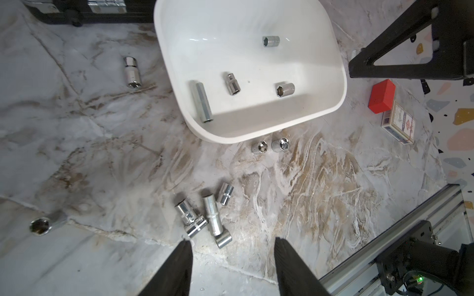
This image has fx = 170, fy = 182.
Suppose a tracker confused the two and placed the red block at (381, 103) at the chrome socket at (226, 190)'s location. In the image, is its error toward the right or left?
left

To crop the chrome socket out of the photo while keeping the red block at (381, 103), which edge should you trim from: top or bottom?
bottom

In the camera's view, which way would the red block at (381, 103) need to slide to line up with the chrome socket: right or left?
left

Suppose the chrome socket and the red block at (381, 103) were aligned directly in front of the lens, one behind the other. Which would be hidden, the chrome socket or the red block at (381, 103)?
the red block

